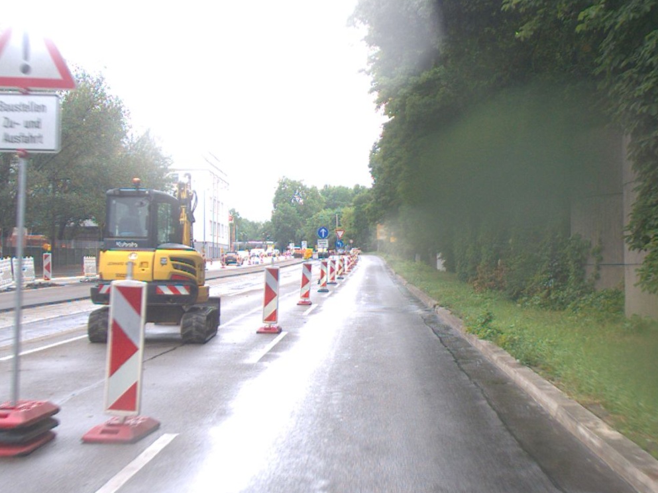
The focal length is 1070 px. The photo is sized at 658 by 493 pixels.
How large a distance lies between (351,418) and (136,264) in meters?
8.94

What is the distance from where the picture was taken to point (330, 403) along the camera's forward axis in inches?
436

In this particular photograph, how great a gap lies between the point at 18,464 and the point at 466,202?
134ft

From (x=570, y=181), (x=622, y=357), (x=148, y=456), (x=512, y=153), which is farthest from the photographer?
(x=512, y=153)

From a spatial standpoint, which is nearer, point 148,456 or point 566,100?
point 148,456

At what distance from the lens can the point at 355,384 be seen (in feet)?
41.5

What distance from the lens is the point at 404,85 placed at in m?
51.7

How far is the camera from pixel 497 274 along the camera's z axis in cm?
3563

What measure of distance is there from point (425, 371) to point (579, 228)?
11795 mm

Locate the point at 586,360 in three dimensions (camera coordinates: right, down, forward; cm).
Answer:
(289, 122, 1184)

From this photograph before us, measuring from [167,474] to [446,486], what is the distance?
6.38 ft

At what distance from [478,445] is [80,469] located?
10.3ft

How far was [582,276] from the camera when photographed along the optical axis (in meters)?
24.5

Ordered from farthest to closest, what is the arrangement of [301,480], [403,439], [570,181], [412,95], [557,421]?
[412,95]
[570,181]
[557,421]
[403,439]
[301,480]

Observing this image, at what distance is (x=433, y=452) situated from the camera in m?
8.39

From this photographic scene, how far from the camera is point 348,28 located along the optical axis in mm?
25977

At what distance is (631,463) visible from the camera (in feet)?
24.4

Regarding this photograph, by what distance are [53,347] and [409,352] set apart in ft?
18.6

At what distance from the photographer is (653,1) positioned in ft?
56.9

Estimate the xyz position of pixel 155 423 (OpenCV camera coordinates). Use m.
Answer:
(-1.48, 1.45, 9.27)

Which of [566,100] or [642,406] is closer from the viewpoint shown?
[642,406]

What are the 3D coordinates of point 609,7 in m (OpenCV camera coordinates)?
(5.43, -4.42, 20.47)
